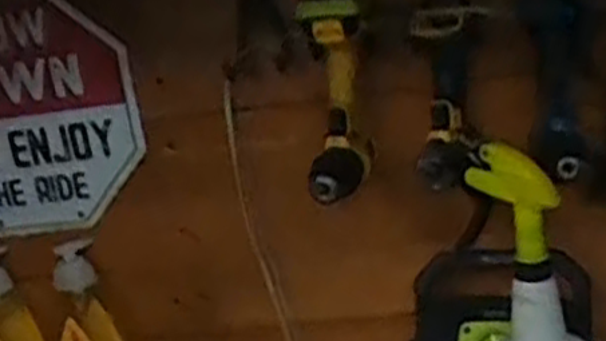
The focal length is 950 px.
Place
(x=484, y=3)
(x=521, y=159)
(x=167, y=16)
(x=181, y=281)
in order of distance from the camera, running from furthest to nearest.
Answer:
(x=181, y=281)
(x=167, y=16)
(x=484, y=3)
(x=521, y=159)

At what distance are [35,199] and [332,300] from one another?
37.4 cm

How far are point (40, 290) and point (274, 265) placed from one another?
279mm

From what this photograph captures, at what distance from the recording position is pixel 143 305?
117.3 cm

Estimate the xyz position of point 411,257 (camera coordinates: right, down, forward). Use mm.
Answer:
(115, 93, 1015)

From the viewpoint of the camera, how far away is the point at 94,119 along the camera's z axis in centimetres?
109.7

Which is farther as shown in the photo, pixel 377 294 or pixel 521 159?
pixel 377 294

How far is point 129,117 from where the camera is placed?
108.6cm

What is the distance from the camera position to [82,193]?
1121mm

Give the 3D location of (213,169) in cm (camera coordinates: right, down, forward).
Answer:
(-10.0, -0.1, 105.7)

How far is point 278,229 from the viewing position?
1.043 meters

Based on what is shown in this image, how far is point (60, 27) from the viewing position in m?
1.085

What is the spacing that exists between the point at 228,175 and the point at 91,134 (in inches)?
6.92

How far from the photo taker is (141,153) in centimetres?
109.1

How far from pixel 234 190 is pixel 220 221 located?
44mm

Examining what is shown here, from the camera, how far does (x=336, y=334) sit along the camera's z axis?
3.666ft

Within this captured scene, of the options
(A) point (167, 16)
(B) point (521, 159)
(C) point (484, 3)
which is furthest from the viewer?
(A) point (167, 16)

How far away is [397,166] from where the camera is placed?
981mm

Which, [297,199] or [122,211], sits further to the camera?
[122,211]

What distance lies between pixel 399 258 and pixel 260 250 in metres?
0.161

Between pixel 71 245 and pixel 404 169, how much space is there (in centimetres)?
40.9

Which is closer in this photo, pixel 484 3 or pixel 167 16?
pixel 484 3

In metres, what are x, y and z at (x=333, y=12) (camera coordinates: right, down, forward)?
(0.029, -0.147, 0.890)
